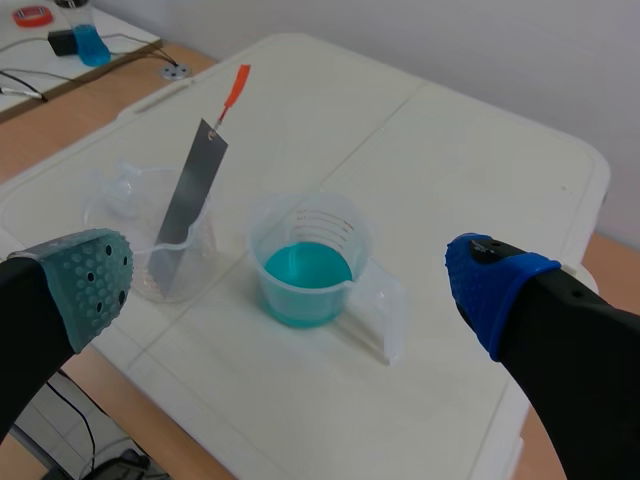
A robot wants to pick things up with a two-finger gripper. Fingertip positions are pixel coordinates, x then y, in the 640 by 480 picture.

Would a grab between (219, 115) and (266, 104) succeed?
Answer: No

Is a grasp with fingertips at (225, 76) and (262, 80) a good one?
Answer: Yes

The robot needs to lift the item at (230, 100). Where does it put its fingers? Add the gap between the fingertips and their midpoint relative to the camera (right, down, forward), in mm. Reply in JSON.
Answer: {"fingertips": [[226, 90], [250, 93]], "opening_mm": 33, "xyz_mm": [-119, -199, 533]}

